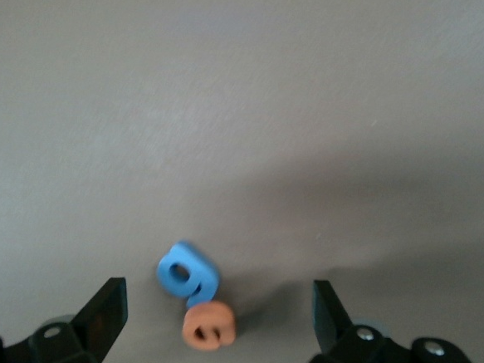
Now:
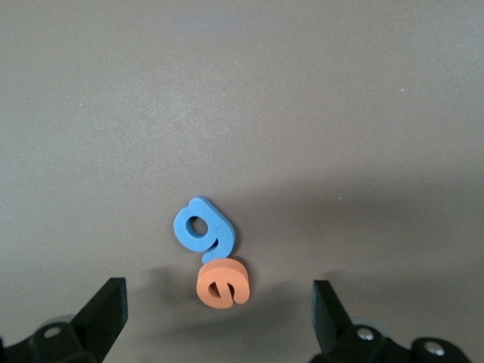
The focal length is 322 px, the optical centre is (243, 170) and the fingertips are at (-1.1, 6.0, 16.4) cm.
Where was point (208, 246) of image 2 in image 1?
[192, 291]
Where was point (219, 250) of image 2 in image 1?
[203, 293]
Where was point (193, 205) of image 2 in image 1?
[174, 253]
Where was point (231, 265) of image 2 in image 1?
[214, 310]
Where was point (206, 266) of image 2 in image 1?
[190, 311]
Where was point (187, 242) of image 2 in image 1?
[170, 288]
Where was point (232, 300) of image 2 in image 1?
[218, 342]
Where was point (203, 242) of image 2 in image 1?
[186, 288]
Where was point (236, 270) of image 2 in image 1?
[219, 315]
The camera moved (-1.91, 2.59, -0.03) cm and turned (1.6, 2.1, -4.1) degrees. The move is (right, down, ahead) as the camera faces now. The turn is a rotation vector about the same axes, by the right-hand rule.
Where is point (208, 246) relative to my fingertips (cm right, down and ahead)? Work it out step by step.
In image 1: (192, 291)
Lens distortion: small
With the camera's turn undone = (192, 291) rotated by (-1.6, -2.1, 4.1) degrees = (170, 298)
Shift in y = 298 - 246 = 52 px
Pixels from centre = 298 - 170 = 128 px
Depth = (focal length · move down - pixels from centre · move ahead) / shift = (322 · 2.59 - 128 · (-0.03)) / 52 = (833.98 - (-3.84)) / 52 = 837.82 / 52 = 16.1 cm
Right of the camera = (x - centre x) · depth / focal length = (208 - 243) · 16.1 / 322 = -1.8 cm
Down from the camera = (y - centre y) · depth / focal length = (246 - 170) · 16.1 / 322 = 3.8 cm
Offset = (right, down, depth) - fingertips = (-1.8, 3.8, 16.1) - (-1.1, 6.0, 16.4) = (-0.7, -2.2, -0.3) cm
Between the fingers? no
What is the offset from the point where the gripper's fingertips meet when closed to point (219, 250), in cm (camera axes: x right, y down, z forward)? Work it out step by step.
In image 1: (203, 293)
Lens distortion: small
With the camera's turn undone = (203, 293) rotated by (-1.6, -2.1, 4.1) degrees = (181, 300)
Shift in y = 300 - 250 = 50 px
Pixels from centre = 300 - 170 = 130 px
Depth = (focal length · move down - pixels from centre · move ahead) / shift = (322 · 2.59 - 130 · (-0.03)) / 50 = (833.98 - (-3.9)) / 50 = 837.88 / 50 = 16.8 cm
Right of the camera = (x - centre x) · depth / focal length = (219 - 243) · 16.8 / 322 = -1.3 cm
Down from the camera = (y - centre y) · depth / focal length = (250 - 170) · 16.8 / 322 = 4.2 cm
Offset = (right, down, depth) - fingertips = (-1.3, 4.2, 16.8) - (-1.1, 6.0, 16.4) = (-0.2, -1.8, 0.4) cm
Between the fingers? maybe
